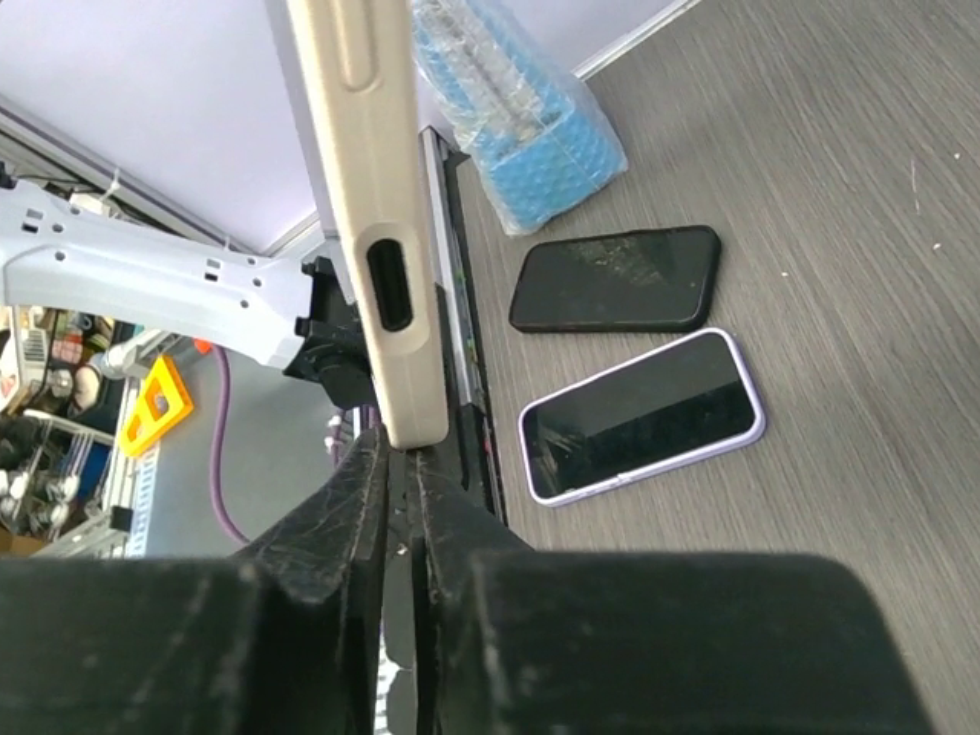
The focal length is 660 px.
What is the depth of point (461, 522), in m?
0.091
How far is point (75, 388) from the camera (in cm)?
268.2
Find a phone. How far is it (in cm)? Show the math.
Pixel: (665, 412)
Endpoints: (524, 454), (750, 379)
Size in pixels = √((750 − 524)² + (454 − 379)²) = 238 px
Actual size ≈ 15.0 cm
Depth = focal length × actual size / size in pixels = 660 × 15.0 / 238 = 41.6 cm
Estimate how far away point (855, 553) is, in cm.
32.3
